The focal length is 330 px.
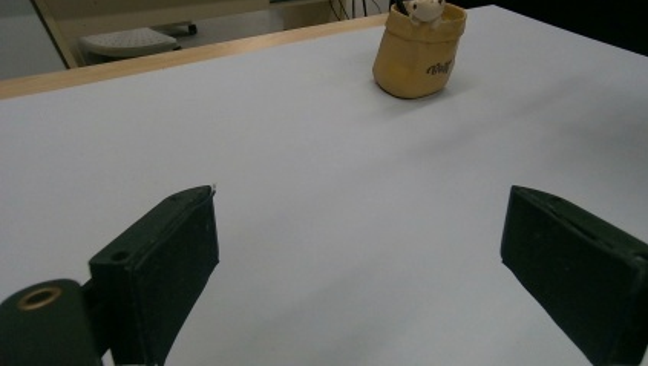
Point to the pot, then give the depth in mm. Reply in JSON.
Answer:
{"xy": [417, 57], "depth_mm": 317}

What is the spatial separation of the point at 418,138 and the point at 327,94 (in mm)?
111

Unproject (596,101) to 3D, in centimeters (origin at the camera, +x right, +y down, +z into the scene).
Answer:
(30.4, -9.0, 36.5)

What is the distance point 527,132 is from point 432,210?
15.6cm

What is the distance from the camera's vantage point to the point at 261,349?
163mm

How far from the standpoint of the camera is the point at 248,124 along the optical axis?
11.91 inches

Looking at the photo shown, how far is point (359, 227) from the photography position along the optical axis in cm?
22.2

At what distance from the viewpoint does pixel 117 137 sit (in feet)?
0.923

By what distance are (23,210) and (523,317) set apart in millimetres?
317

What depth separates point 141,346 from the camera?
0.199 feet

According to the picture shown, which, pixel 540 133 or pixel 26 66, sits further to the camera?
pixel 26 66

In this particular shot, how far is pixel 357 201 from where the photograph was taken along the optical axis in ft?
0.787

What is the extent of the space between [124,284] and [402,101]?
326 mm

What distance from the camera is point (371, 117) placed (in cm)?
32.1

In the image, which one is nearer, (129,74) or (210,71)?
(210,71)

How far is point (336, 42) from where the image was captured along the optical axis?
1.496 feet

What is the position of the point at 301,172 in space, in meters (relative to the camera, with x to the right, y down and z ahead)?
(-0.018, -0.008, 0.260)

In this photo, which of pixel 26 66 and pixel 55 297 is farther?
pixel 26 66
